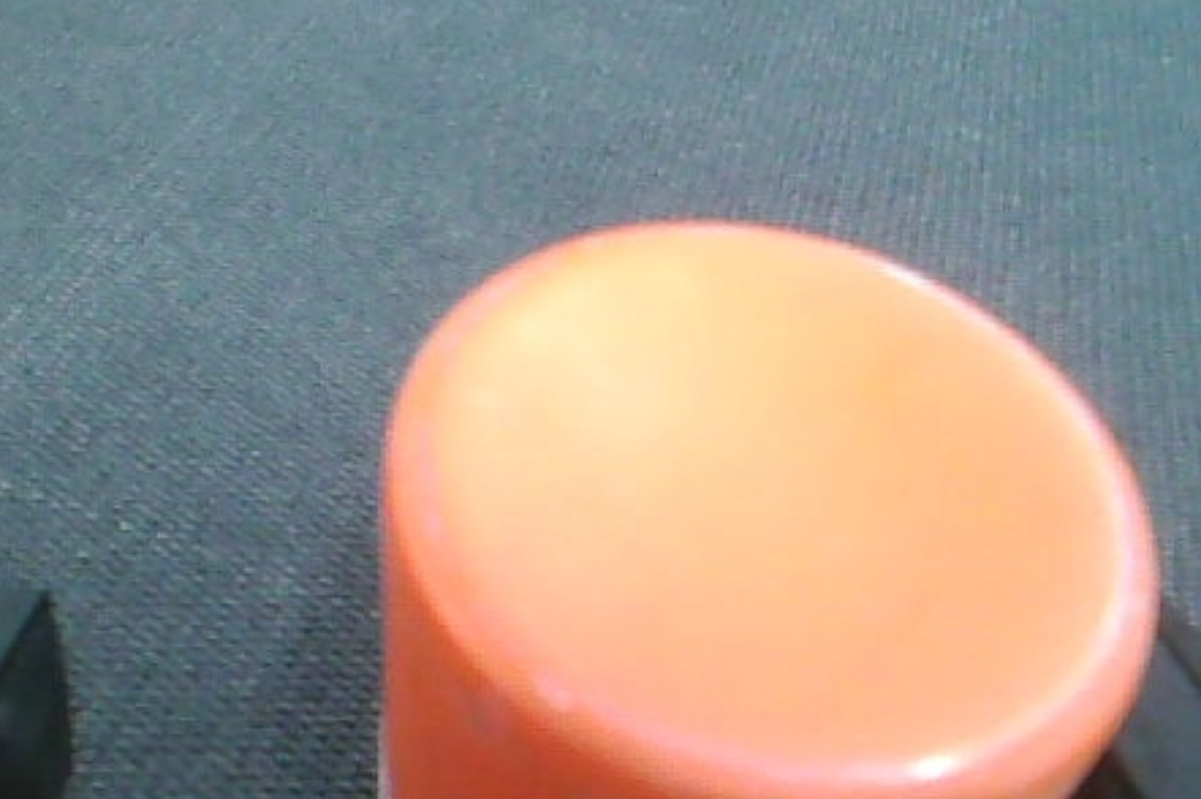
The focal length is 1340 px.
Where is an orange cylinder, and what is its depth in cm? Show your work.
Pixel: (775, 585)
Edges: (387, 608), (1156, 608)
Apparent size = 1156 - 387 = 769 px
Physical size ≈ 4.1 cm
Depth = focal length × physical size / apparent size = 1340 × 4.1 / 769 = 7.1 cm
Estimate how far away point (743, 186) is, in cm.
21.7
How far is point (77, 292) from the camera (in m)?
0.185
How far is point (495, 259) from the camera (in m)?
0.199
